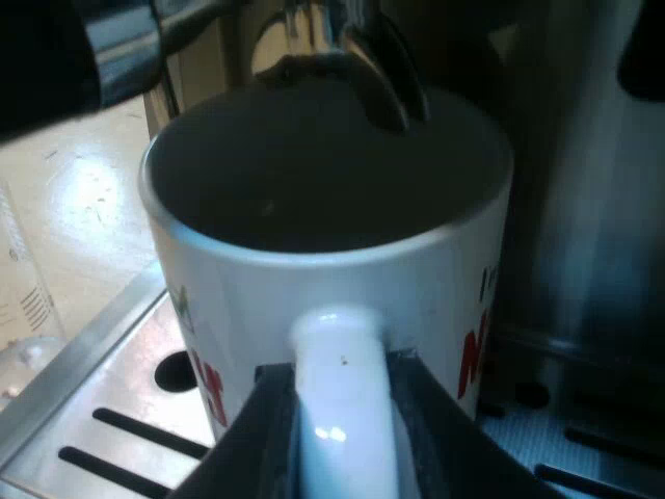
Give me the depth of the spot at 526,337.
The camera sees the spot at 526,337 at a depth of 21.8 centimetres.
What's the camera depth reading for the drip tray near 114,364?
Seen from the camera, the drip tray near 114,364 lies at a depth of 22.4 centimetres.
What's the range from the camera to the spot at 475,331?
The range from the camera to the spot at 475,331 is 15.7 centimetres.
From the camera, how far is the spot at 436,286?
The spot at 436,286 appears at a camera distance of 12.9 centimetres.
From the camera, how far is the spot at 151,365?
Judging by eye, the spot at 151,365 is 22.2 centimetres from the camera.
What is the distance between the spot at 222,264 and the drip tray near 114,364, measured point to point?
The distance from the spot at 222,264 to the drip tray near 114,364 is 12.3 centimetres.
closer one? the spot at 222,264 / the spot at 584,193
Measured from the camera, the closer of the spot at 222,264 and the spot at 584,193 is the spot at 222,264.
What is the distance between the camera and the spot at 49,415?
From the lens, the spot at 49,415 is about 20.8 centimetres away.
